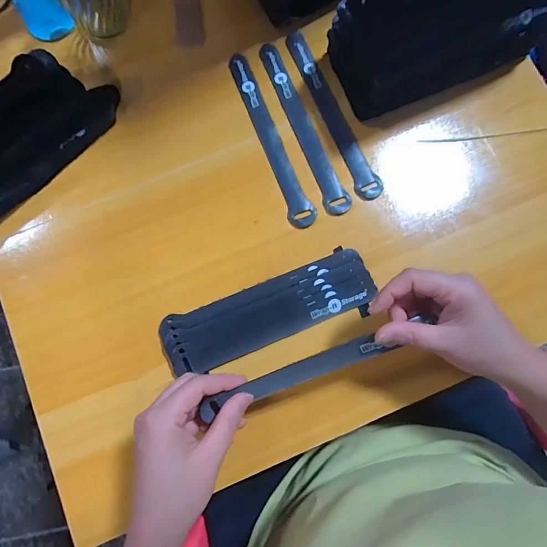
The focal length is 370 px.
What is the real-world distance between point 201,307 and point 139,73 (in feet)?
0.92

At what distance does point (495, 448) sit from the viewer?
0.35 m

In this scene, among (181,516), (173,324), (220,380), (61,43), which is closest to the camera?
(181,516)

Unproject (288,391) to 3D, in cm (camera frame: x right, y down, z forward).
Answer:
(1.4, 11.0, 34.8)

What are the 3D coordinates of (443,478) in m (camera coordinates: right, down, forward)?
(0.132, 0.159, 0.289)

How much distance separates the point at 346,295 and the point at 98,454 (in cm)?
28.3

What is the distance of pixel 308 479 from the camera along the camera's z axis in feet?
1.19

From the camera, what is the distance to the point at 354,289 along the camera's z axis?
14.05 inches

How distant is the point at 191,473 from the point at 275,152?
0.995ft

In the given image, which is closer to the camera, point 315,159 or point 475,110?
point 315,159

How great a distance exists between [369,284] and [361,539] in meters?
0.21

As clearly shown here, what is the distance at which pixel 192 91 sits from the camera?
41.6 centimetres

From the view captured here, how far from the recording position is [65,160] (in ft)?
1.28

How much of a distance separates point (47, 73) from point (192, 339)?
307 mm

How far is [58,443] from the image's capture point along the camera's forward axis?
0.34m

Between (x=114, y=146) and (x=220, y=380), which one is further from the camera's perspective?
(x=114, y=146)

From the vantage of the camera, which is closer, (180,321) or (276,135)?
(180,321)

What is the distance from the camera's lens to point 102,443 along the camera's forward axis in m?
0.36

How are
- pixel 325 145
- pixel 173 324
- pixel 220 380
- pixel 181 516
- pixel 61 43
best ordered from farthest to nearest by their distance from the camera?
pixel 61 43, pixel 325 145, pixel 173 324, pixel 220 380, pixel 181 516

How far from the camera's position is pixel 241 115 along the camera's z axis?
0.41 metres

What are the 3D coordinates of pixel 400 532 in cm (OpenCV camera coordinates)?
(6.9, 14.0, 20.2)

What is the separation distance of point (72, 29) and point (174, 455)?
0.48 meters

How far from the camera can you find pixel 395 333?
282 millimetres
